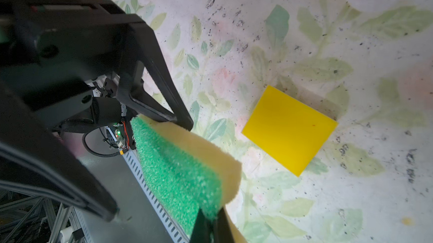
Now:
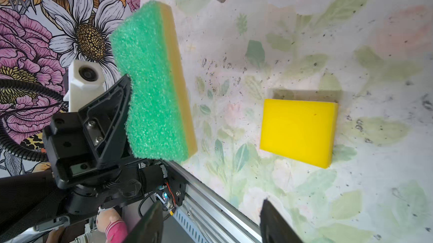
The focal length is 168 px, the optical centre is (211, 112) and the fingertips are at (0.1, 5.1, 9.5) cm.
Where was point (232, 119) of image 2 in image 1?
[220, 87]
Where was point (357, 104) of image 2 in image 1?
[352, 130]
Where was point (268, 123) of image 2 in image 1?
[259, 111]
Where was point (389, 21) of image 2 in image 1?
[431, 63]
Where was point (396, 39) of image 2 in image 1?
[424, 86]
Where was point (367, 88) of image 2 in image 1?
[370, 120]
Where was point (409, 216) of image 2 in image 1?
[341, 232]
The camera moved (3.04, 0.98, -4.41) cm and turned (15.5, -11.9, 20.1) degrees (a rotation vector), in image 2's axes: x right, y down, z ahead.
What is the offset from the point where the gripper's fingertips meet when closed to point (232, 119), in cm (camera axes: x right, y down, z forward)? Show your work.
Match in image 1: (220, 87)
Lens distortion: small
With the camera's turn undone = (220, 87) rotated by (-15.5, 11.9, -20.1) degrees = (254, 124)
Shift in x = 254 − 232 = 22 px
Pixels from centre = 254 − 211 = 43 px
Depth = (focal length × move right − pixels from centre × move ahead) / shift = (168 × 3.04 − 43 × (-4.41)) / 22 = (510.72 − (-189.63)) / 22 = 700.35 / 22 = 31.8 cm
Right of the camera = (x − centre x) × depth / focal length = (232 − 211) × 31.8 / 168 = 4.0 cm
Down from the camera = (y − centre y) × depth / focal length = (119 − 112) × 31.8 / 168 = 1.3 cm
From the fingertips = (right, down, depth) − fingertips = (4.0, 1.3, 31.8) − (0.1, 5.1, 9.5) = (3.9, -3.8, 22.3) cm
Between the fingers? no
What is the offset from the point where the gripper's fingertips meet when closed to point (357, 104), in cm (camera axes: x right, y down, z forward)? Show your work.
Match in image 1: (352, 130)
Lens distortion: small
With the camera's turn undone = (352, 130) rotated by (-15.5, 11.9, -20.1) degrees = (436, 115)
Shift in x = 436 − 357 = 79 px
Pixels from centre = 436 − 211 = 225 px
Depth = (focal length × move right − pixels from centre × move ahead) / shift = (168 × 3.04 − 225 × (-4.41)) / 79 = (510.72 − (-992.25)) / 79 = 1502.97 / 79 = 19.0 cm
Right of the camera = (x − centre x) × depth / focal length = (357 − 211) × 19.0 / 168 = 16.5 cm
Down from the camera = (y − centre y) × depth / focal length = (104 − 112) × 19.0 / 168 = -0.9 cm
From the fingertips = (right, down, depth) − fingertips = (16.5, -0.9, 19.0) − (0.1, 5.1, 9.5) = (16.4, -6.0, 9.5) cm
Between the fingers? no
